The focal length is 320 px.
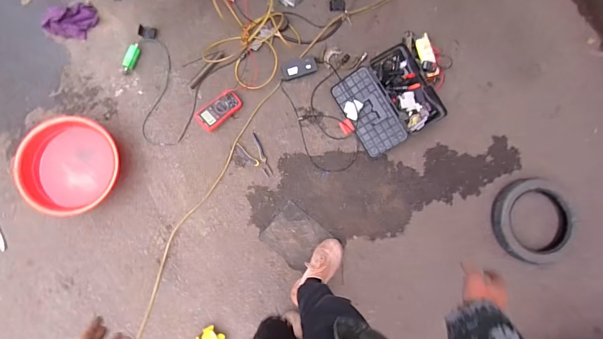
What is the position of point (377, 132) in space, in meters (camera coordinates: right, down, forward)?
(0.316, -0.155, 1.349)

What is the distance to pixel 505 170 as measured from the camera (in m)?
1.409

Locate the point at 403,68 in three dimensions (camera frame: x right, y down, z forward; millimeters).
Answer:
(426, -423, 1356)

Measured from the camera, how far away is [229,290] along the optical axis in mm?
1282

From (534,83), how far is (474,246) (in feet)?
2.562

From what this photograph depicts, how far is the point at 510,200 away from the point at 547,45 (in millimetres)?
696

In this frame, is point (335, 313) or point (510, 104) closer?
point (335, 313)

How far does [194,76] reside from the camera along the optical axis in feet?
4.390

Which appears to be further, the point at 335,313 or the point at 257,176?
the point at 257,176

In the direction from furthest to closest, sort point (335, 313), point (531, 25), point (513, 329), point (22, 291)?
point (531, 25) → point (22, 291) → point (335, 313) → point (513, 329)

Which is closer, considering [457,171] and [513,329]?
[513,329]

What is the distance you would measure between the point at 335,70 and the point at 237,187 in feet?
2.115

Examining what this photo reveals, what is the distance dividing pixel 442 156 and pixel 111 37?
148.2 cm

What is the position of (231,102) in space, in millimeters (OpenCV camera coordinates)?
(-287, -275, 1325)

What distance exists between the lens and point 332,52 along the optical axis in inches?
54.39

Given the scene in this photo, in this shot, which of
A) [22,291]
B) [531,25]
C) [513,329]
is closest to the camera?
[513,329]

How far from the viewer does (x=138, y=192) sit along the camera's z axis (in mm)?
1303

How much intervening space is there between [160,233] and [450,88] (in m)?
1.417

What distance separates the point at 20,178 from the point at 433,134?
161.6 centimetres

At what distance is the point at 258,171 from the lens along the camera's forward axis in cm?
134.0

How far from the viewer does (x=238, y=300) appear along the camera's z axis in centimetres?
127.0

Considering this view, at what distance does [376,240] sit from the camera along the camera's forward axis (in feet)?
4.423

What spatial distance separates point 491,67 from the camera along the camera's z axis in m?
1.434
